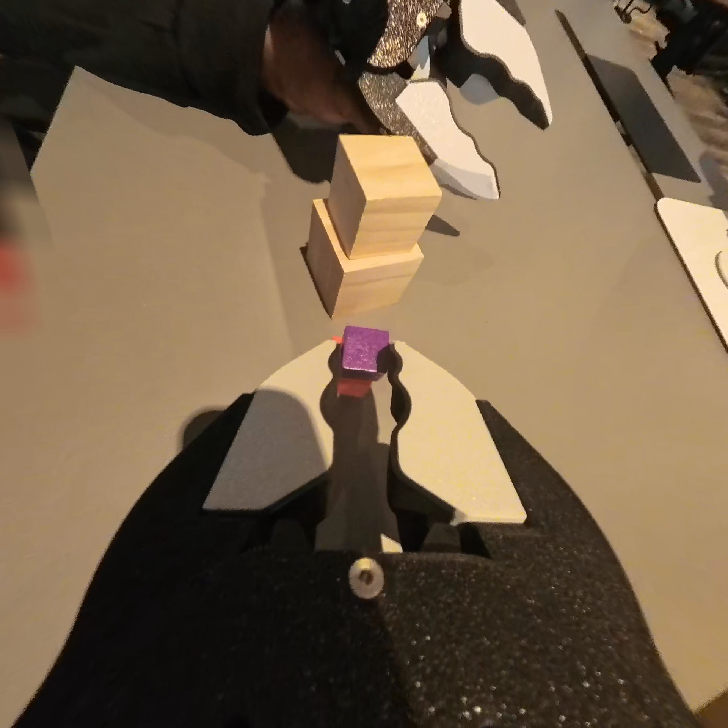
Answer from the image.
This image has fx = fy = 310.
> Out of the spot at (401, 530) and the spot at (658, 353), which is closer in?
The spot at (401, 530)
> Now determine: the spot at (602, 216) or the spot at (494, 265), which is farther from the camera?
The spot at (602, 216)
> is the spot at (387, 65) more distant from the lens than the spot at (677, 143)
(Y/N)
N
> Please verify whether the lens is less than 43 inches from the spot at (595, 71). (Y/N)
Y
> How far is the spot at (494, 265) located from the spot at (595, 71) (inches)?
18.7 inches
